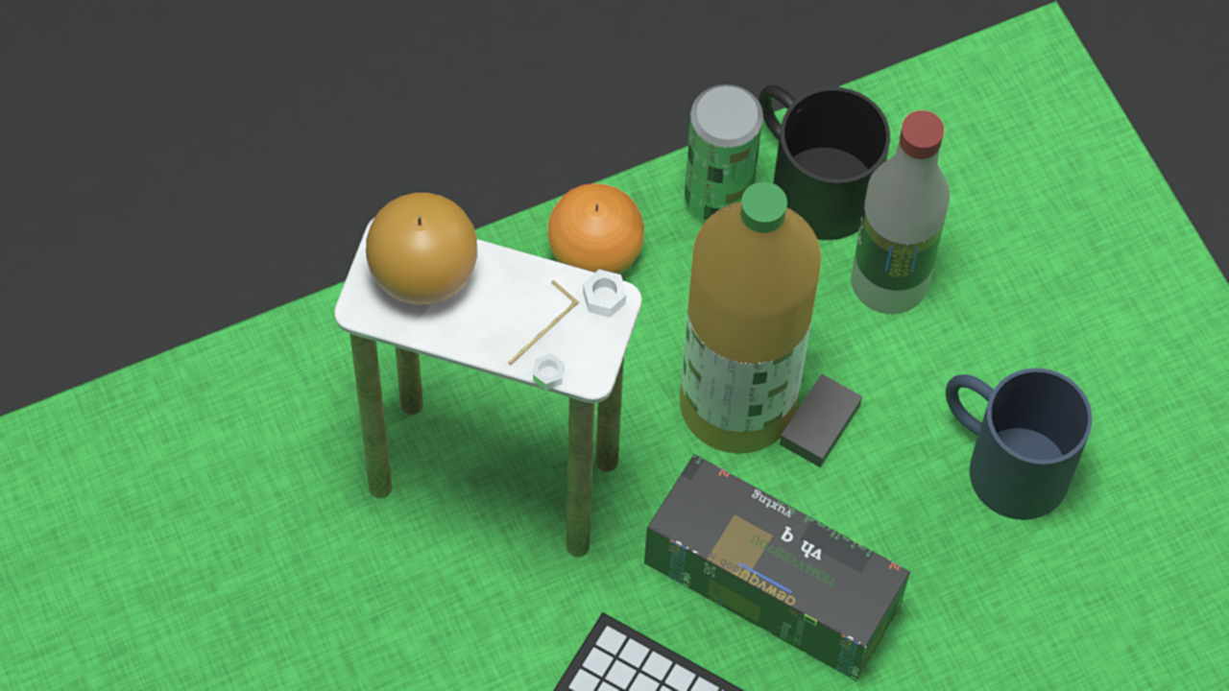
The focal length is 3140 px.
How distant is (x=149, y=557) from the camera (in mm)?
2290

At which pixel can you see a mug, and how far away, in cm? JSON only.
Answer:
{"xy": [827, 154], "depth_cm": 244.4}

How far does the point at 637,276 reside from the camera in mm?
2399

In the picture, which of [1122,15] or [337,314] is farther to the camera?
[1122,15]

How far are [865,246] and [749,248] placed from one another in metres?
0.246

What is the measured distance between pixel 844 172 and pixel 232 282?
0.847 metres

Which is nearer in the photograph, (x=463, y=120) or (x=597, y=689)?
(x=597, y=689)

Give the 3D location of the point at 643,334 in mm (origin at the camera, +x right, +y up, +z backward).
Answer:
(22, 8, -2377)

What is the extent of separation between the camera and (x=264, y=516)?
2306mm

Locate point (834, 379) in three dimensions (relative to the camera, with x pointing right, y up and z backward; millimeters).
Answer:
(166, -26, -2364)

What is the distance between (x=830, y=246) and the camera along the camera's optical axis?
7.919ft

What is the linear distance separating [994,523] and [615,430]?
0.292 meters

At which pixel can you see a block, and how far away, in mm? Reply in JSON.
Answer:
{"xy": [821, 420], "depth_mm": 2329}

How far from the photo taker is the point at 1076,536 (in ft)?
7.587

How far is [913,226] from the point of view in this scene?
89.12 inches

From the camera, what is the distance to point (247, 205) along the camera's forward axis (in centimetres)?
311.4

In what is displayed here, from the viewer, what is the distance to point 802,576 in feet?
7.281

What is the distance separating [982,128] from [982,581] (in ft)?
1.252
